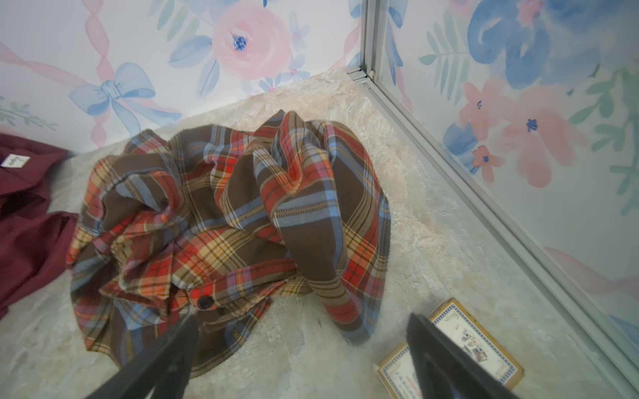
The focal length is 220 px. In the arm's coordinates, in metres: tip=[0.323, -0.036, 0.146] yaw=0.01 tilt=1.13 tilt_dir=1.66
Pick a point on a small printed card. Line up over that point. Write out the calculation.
Small printed card: at (480, 340)
Going straight down, the gripper lands at: (325, 357)
Offset right in the picture: about 0.123 m
Offset up in the picture: about 0.008 m
Picture right, in the arm's axes = (cos(yaw), sin(yaw)) = (cos(0.01), sin(0.01)) = (1.000, 0.010)
Picture up, in the arm's axes = (-sin(yaw), cos(yaw)) = (-0.010, 1.000)
Move = offset right * picture right + offset up * picture up = 0.123 * (1.000, 0.010) + 0.008 * (-0.010, 1.000) = (0.123, 0.009) m
Goal = tip + move = (0.323, -0.036) + (0.123, 0.009) = (0.446, -0.027) m
Length of the move = sqrt(0.123^2 + 0.009^2) = 0.123 m
Lined up before moving (within 0.02 m)? 0.123 >= 0.02, so no
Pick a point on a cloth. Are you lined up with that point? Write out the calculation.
Cloth: at (235, 221)
Going straight down, the gripper lands at: (325, 357)
Offset right in the picture: about -0.074 m
Offset up in the picture: about 0.099 m
Picture right, in the arm's axes = (cos(yaw), sin(yaw)) = (cos(0.01), sin(0.01)) = (1.000, 0.010)
Picture up, in the arm's axes = (-sin(yaw), cos(yaw)) = (-0.010, 1.000)
Move = offset right * picture right + offset up * picture up = -0.074 * (1.000, 0.010) + 0.099 * (-0.010, 1.000) = (-0.075, 0.098) m
Goal = tip + move = (0.323, -0.036) + (-0.075, 0.098) = (0.248, 0.062) m
Length of the move = sqrt((-0.075)^2 + 0.098^2) = 0.123 m
Lined up (within 0.02 m)? 0.123 >= 0.02, so no
